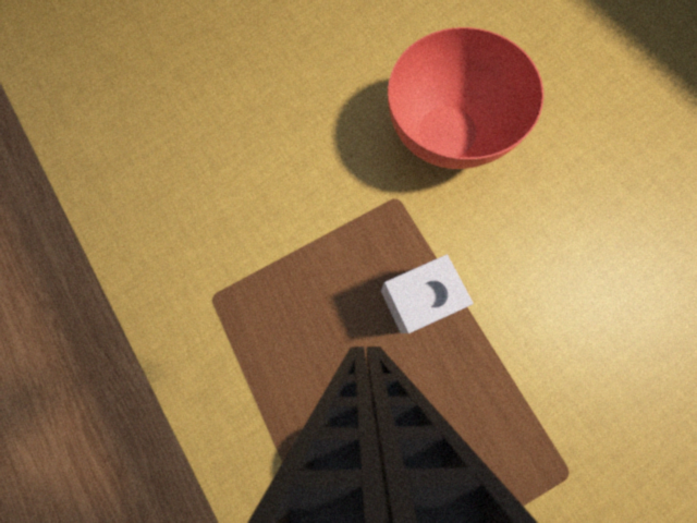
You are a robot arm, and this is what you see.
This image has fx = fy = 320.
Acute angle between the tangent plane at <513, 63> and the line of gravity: 11°
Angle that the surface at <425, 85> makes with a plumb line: 41°
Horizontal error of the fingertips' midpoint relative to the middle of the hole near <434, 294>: 7.0 cm
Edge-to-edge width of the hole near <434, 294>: 2.4 cm
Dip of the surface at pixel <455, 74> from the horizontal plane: 52°
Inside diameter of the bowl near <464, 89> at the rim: 14.2 cm
